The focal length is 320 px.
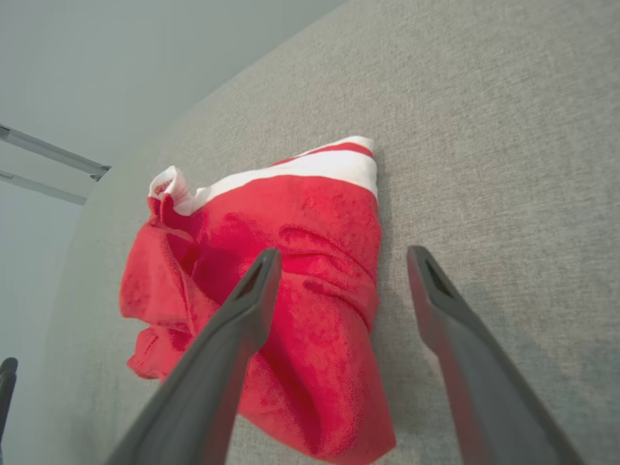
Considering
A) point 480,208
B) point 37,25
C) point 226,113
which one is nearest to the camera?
point 480,208

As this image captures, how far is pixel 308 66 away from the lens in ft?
0.88

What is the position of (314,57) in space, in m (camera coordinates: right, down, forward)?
(0.004, -0.148, 0.268)

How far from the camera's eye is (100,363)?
0.34 meters

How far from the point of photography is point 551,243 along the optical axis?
0.12m

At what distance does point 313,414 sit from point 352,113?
0.17 meters

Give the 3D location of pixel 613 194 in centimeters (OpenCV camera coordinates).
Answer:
(11.8, -1.5, 11.2)

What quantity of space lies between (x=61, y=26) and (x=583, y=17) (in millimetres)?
834

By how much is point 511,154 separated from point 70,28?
82.4 centimetres

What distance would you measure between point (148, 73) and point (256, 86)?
21.98 inches

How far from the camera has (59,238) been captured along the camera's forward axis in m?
0.94

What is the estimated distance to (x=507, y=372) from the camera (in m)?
0.06

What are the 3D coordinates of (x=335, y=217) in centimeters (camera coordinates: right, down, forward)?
(1.3, -0.7, 15.7)

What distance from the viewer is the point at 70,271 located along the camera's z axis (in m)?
0.50

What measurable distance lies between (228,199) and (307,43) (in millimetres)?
189

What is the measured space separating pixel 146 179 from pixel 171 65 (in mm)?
436

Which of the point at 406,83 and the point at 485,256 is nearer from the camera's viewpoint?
the point at 485,256

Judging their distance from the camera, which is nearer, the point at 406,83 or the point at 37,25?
the point at 406,83

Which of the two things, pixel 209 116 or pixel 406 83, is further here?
pixel 209 116

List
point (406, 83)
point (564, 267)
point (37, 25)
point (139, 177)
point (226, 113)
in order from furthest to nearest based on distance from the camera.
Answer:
point (37, 25), point (139, 177), point (226, 113), point (406, 83), point (564, 267)

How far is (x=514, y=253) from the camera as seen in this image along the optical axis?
5.02 inches

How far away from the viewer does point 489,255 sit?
0.13m

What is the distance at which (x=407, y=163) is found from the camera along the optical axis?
0.563ft
